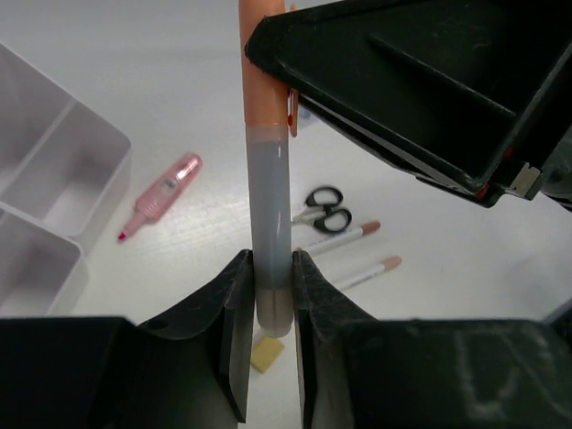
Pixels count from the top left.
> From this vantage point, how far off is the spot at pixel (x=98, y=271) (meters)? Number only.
0.313
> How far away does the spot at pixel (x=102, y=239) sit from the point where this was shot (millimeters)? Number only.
323
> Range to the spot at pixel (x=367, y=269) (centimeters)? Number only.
41.7
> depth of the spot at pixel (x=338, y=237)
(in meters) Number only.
0.413
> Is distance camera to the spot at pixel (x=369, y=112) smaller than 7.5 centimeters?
no
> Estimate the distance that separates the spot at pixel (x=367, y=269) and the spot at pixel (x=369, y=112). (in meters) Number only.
0.334
